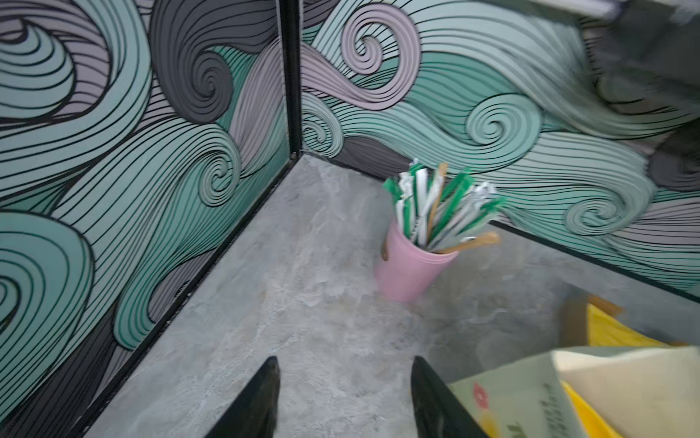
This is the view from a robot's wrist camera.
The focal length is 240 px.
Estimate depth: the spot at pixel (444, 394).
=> 7.3 centimeters.
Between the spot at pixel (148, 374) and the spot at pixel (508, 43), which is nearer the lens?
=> The spot at pixel (148, 374).
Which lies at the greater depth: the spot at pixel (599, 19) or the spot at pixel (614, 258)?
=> The spot at pixel (614, 258).
